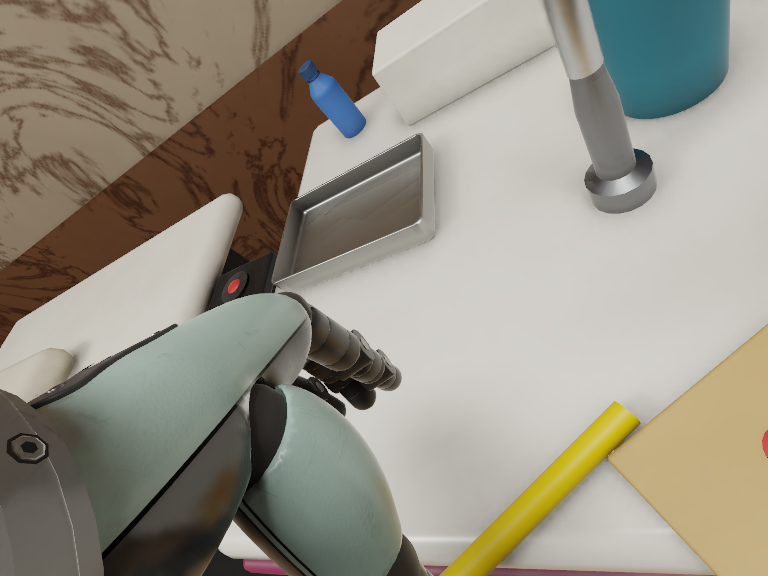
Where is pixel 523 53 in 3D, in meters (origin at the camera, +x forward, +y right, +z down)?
(0.501, 0.163, -0.274)

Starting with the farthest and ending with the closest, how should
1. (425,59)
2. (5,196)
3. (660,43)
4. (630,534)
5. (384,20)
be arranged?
(5,196)
(384,20)
(425,59)
(660,43)
(630,534)

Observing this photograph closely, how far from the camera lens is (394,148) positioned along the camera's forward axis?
531mm

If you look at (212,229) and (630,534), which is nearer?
(630,534)

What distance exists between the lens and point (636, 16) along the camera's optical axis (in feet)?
0.974

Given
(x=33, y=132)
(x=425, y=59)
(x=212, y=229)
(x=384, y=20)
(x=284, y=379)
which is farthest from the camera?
(x=33, y=132)

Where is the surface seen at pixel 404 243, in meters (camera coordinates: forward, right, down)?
(0.455, 0.022, -0.047)

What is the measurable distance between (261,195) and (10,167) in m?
0.713

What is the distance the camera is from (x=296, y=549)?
8.3 cm

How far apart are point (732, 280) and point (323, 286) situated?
1.260ft

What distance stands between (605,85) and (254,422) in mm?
292

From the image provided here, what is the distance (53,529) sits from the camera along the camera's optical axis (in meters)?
0.043

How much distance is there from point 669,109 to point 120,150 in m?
1.260

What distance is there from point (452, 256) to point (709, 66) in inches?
9.65

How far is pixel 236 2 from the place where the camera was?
843mm

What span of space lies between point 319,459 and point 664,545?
240 mm

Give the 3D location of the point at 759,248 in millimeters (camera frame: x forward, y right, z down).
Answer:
(271, 237, -25)

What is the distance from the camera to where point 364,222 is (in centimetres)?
53.0

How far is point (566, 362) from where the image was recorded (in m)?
0.304

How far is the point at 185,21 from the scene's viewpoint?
2.876 ft

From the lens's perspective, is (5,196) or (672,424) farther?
(5,196)

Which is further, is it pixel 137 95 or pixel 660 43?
pixel 137 95

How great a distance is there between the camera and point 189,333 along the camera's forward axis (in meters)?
0.090
